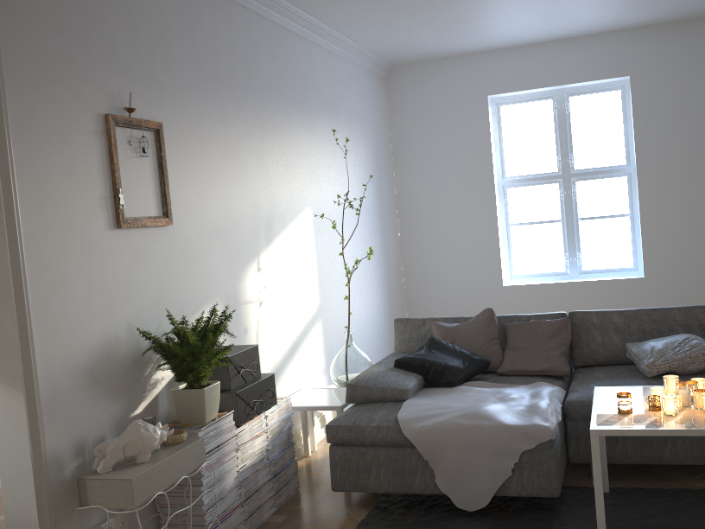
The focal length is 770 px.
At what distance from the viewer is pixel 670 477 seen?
373 cm

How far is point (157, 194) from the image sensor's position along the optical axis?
11.3 feet

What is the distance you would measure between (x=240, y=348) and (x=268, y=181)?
1.21 meters

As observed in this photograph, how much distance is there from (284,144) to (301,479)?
203cm

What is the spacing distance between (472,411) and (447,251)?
11.8 ft

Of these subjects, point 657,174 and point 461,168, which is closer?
point 657,174

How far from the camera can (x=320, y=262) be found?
526 centimetres

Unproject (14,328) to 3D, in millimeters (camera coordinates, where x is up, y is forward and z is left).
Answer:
(-219, 2618, 1148)

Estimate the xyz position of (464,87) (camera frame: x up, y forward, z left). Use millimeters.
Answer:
(1592, 6884, -1009)

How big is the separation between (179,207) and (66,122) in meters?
0.80

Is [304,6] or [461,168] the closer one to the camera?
[304,6]

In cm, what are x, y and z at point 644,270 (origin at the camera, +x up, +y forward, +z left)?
(-5, 651, -250)

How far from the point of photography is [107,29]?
319 cm

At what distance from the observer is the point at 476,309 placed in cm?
701

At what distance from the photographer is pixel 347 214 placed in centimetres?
587

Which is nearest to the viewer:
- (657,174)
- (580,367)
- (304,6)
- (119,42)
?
(119,42)

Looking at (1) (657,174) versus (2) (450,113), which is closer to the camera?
(1) (657,174)

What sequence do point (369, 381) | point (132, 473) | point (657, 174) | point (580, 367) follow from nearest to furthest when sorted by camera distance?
point (132, 473)
point (369, 381)
point (580, 367)
point (657, 174)

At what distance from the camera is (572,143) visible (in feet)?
22.4

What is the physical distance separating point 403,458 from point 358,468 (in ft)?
0.76

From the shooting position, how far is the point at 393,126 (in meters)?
7.13

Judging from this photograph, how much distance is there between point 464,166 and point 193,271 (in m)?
3.82

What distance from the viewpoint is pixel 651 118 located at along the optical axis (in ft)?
21.0
